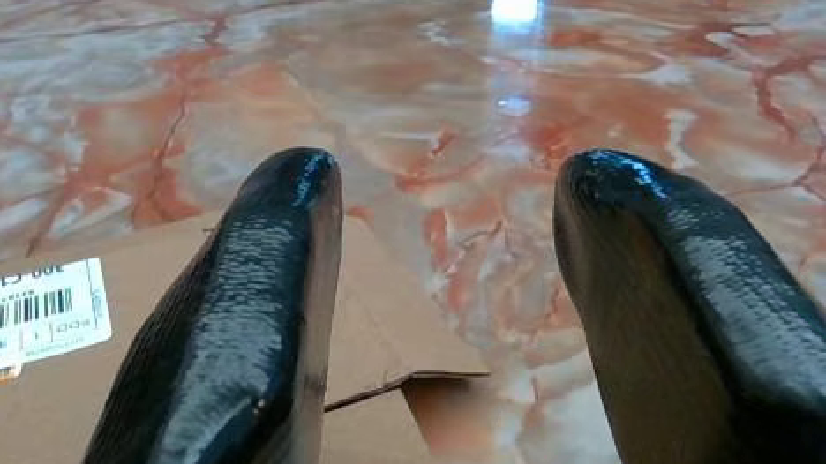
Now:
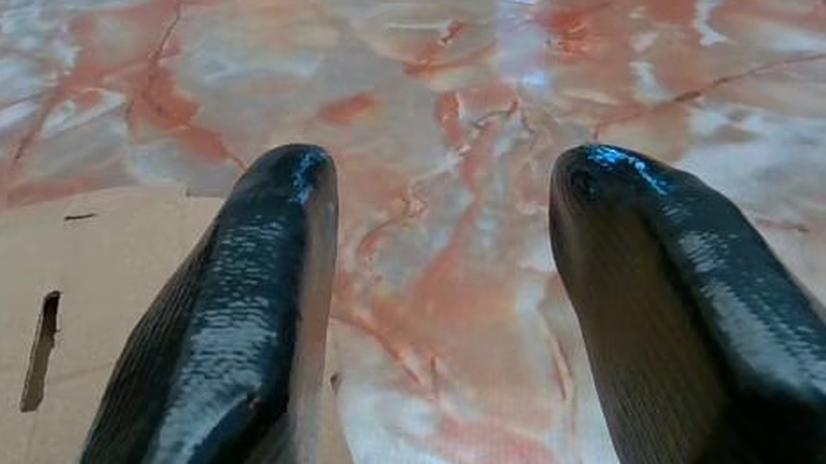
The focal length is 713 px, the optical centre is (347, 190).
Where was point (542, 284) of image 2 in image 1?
[521, 416]
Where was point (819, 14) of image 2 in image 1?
[782, 142]
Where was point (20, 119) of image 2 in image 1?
[29, 217]
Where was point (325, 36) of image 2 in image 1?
[322, 142]
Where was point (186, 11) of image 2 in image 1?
[190, 108]
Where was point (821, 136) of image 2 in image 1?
hidden
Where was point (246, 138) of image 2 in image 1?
hidden
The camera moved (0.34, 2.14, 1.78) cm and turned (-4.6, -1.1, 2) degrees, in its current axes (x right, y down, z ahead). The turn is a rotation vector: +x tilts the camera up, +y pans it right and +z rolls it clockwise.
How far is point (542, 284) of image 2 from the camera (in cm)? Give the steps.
Same point in image 1: (521, 416)
Lens distortion: small
Without the rotation = (521, 416) rotated by (4.6, 1.1, -2) degrees = (538, 349)
Shift in y = 349 − 284 = 65 px
Pixels from centre = 349 − 190 = 159 px
Depth = (focal length × move down − pixels from centre × move ahead) / shift = (713 × 2.14 − 159 × 1.78) / 65 = (1525.82 − 283.02) / 65 = 1242.8 / 65 = 19.1 cm
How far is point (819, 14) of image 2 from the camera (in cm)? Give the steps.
Same point in image 1: (782, 142)
Lens distortion: small
Without the rotation = (782, 142) rotated by (4.6, 1.1, -2) degrees = (802, 67)
Shift in y = 67 − 14 = 53 px
Pixels from centre = 67 − 190 = -123 px
Depth = (focal length × move down − pixels from centre × move ahead) / shift = (713 × 2.14 − (-123) × 1.78) / 53 = (1525.82 − (-218.94)) / 53 = 1744.76 / 53 = 32.9 cm
